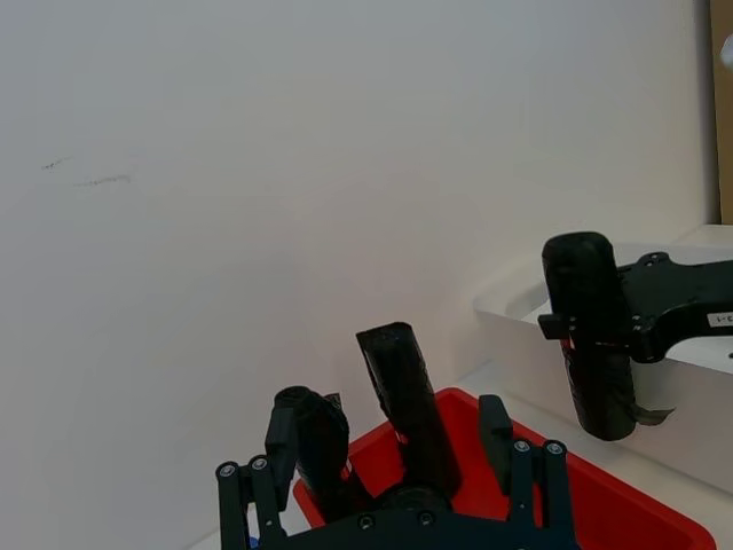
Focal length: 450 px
Taking depth into account, pixel (291,101) and pixel (699,65) are 68.1cm apart.
Taking depth into account, pixel (396,124) and pixel (561,77) are 25.6cm apart.
Taking depth into account, pixel (255,62) and pixel (180,172) are 12.3cm apart.
Measured from the camera, pixel (450,134) is 51.6cm away.
